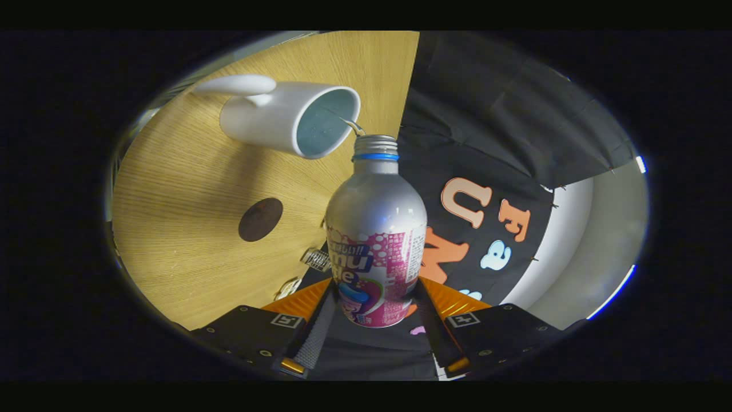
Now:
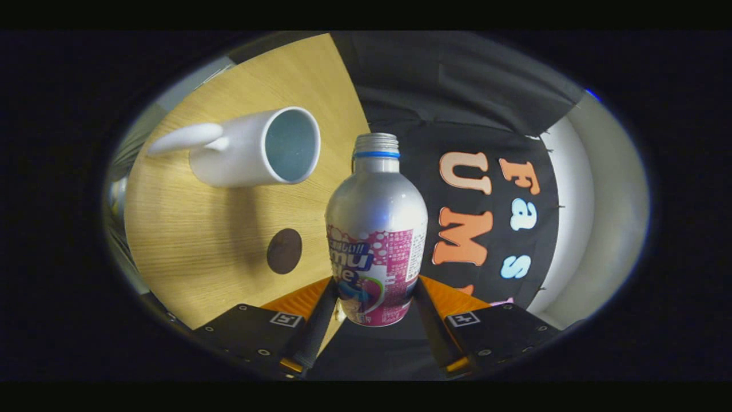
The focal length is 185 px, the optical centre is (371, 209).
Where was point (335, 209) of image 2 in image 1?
moved
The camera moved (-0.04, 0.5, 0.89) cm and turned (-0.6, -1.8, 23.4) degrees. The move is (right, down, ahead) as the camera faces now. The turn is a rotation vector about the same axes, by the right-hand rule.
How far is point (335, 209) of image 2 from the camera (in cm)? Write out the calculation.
In image 1: it moved, so can't triangulate
Depth by eye ≈ 10.6 cm
